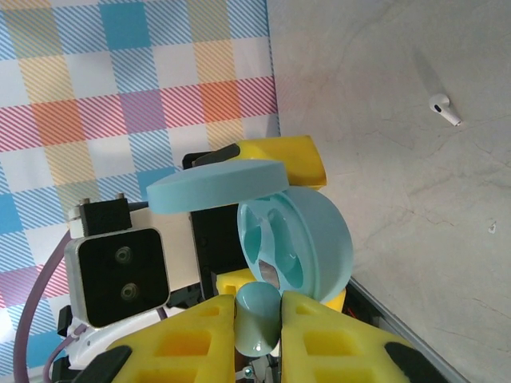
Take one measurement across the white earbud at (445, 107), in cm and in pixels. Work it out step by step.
Physical size ≈ 2.7 cm
Endpoints: (432, 97), (458, 116)
Apparent size = √((458 - 432)² + (116 - 97)²) = 32 px
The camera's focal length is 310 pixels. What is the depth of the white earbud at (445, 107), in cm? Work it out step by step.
Depth = focal length · physical size / apparent size = 310 · 2.7 / 32 = 26.2 cm
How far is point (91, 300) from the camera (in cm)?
13.9
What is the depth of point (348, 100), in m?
0.414
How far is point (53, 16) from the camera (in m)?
0.617
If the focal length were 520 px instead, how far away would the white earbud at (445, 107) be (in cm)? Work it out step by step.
Depth = focal length · physical size / apparent size = 520 · 2.7 / 32 = 43.9 cm
